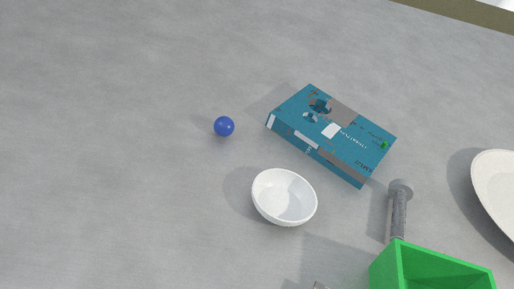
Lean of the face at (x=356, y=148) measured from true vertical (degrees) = 90
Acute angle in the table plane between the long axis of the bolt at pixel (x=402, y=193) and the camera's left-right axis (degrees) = 71
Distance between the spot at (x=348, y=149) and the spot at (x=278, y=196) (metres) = 0.124
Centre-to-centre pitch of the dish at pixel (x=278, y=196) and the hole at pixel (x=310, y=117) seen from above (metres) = 0.149
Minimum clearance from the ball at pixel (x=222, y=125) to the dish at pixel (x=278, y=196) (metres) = 0.073
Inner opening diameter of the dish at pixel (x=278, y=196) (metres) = 0.071
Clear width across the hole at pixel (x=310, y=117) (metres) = 0.022
